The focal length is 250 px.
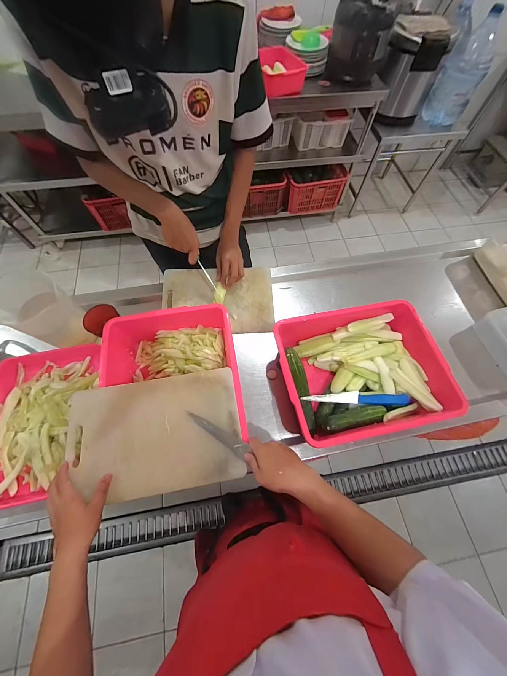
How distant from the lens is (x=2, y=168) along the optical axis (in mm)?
1767

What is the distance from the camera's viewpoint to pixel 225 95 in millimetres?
538

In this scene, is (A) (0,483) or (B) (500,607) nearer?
(A) (0,483)

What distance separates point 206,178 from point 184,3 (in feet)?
0.985

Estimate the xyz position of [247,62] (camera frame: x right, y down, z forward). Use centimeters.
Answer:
(-1.3, -56.0, 50.5)

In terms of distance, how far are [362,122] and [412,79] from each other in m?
0.348

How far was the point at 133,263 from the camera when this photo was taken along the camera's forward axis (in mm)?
1914

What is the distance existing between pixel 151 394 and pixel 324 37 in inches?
77.54

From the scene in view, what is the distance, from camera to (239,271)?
77.1 cm

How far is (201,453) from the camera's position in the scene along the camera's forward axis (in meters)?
0.506

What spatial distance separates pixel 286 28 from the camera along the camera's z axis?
139.8cm

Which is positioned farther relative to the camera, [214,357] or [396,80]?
[396,80]

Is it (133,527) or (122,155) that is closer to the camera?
(122,155)

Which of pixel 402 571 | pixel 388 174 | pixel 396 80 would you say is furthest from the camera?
pixel 388 174

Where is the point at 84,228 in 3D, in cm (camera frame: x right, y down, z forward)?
(-134.4, -87.1, 197.5)

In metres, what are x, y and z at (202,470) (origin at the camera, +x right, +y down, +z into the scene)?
(-0.102, 0.263, 0.494)

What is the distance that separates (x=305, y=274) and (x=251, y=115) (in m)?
0.444

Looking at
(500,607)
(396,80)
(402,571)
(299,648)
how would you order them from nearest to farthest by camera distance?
(299,648) < (402,571) < (500,607) < (396,80)

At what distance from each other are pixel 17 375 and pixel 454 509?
2030 millimetres

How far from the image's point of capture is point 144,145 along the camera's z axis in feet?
1.850

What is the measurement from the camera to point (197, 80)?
496 millimetres

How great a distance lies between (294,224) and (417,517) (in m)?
2.179

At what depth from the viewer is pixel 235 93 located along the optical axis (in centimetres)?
53.9
